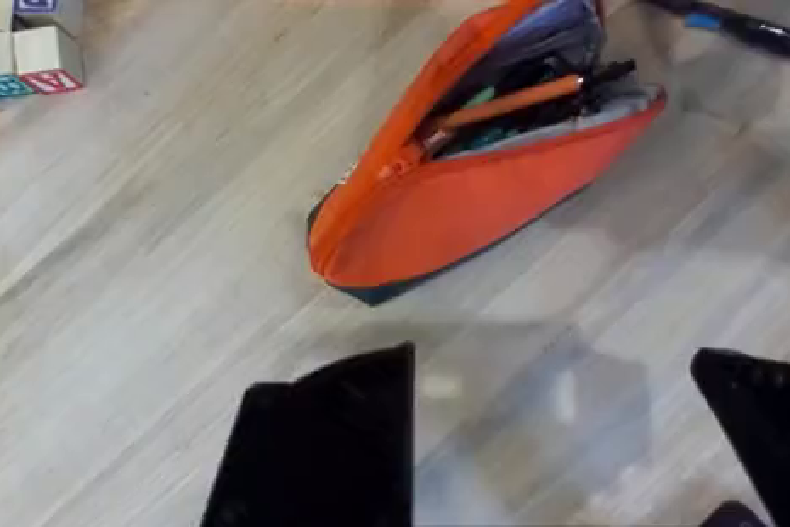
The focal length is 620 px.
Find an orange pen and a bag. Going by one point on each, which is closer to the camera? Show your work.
Orange pen: at (513, 99), depth ~ 37.7 cm
Bag: at (469, 179), depth ~ 34.0 cm
Depths: 34.0 < 37.7
Closer: bag
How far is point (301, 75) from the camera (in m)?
0.430
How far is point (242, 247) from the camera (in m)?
0.420
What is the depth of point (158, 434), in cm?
41.0
